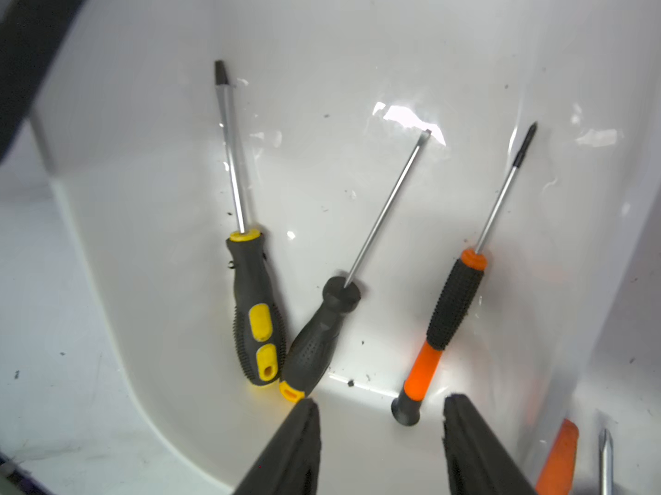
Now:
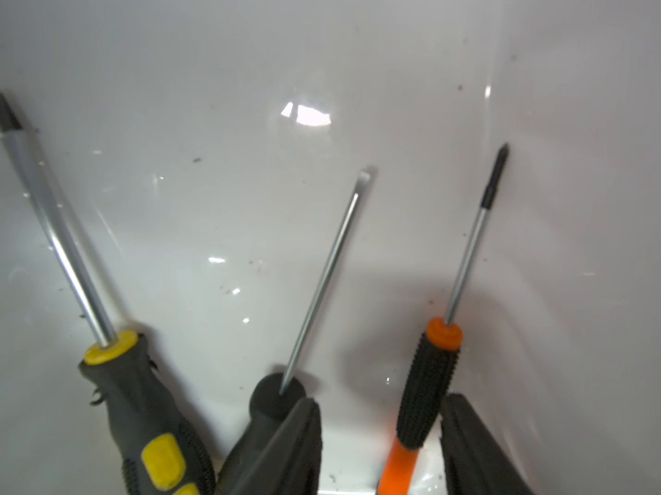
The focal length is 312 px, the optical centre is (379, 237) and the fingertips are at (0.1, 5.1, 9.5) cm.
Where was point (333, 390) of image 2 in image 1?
[382, 296]
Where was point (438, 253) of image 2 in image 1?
[473, 205]
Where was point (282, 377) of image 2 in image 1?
[345, 279]
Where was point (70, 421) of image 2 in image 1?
[208, 283]
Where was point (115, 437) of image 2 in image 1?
[235, 295]
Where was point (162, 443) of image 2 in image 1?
[262, 308]
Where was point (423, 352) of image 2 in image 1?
[456, 271]
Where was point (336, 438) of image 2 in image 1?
[374, 345]
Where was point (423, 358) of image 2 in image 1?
[455, 276]
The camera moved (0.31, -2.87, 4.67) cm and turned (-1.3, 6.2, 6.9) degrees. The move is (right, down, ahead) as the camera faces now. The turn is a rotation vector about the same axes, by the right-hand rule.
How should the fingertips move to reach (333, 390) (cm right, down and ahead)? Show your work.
Match in image 1: (382, 296)
Lens distortion: small
Corrected for the turn = (382, 296) rotated by (1.3, -6.2, -6.9) degrees = (355, 290)
Shift in y = 290 − 390 = -100 px
Pixels from centre = 290 − 237 = 53 px
Depth = (focal length × move down − pixels from centre × move ahead) / shift = (312 × (-2.87) − 53 × 4.67) / (-100) = (-895.44 − 247.51) / (-100) = -1142.95 / (-100) = 11.4 cm
Right of the camera ≈ -1.7 cm
Down from the camera ≈ 5.2 cm
From the fingertips = (right, down, depth) − fingertips = (-1.7, 5.2, 11.4) − (0.1, 5.1, 9.5) = (-1.8, 0.1, 1.9) cm
Between the fingers? no
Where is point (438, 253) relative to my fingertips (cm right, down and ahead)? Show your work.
Match in image 1: (473, 205)
Lens distortion: small
Corrected for the turn = (473, 205) rotated by (1.3, -6.2, -6.9) degrees = (433, 190)
Shift in y = 190 − 253 = -63 px
Pixels from centre = 190 − 237 = -47 px
Depth = (focal length × move down − pixels from centre × move ahead) / shift = (312 × (-2.87) − (-47) × 4.67) / (-63) = (-895.44 − (-219.49)) / (-63) = -675.95 / (-63) = 10.7 cm
Right of the camera = (x − centre x) × depth / focal length = (438 − 379) × 10.7 / 312 = 2.0 cm
Down from the camera = (y − centre y) × depth / focal length = (253 − 237) × 10.7 / 312 = 0.5 cm
From the fingertips = (right, down, depth) − fingertips = (2.0, 0.5, 10.7) − (0.1, 5.1, 9.5) = (1.9, -4.6, 1.2) cm
Between the fingers? no
